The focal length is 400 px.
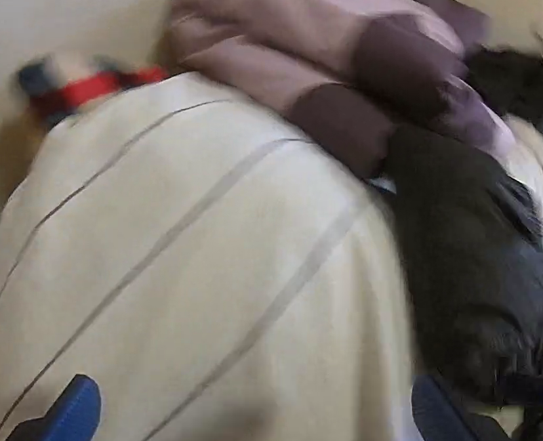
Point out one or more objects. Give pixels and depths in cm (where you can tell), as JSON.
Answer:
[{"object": "purple jacket", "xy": [321, 46], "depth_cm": 26.6}, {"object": "bed", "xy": [189, 289]}, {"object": "cream striped quilt", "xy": [157, 236]}, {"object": "black jacket", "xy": [471, 249]}]

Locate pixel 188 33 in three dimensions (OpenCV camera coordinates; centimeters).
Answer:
(-6.9, -16.3, 32.0)

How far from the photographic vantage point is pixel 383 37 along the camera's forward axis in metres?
0.245

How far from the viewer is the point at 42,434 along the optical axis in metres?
0.067

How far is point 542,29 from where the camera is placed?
0.899 m

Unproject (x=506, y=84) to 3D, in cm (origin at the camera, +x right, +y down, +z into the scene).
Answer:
(58.2, -35.4, 84.9)

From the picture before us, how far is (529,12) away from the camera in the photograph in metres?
0.913

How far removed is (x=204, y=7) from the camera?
1.026 feet

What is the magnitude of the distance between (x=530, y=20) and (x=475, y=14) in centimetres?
89.2

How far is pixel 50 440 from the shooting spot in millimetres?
67

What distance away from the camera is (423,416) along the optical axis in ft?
0.331

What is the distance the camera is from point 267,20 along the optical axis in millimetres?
288
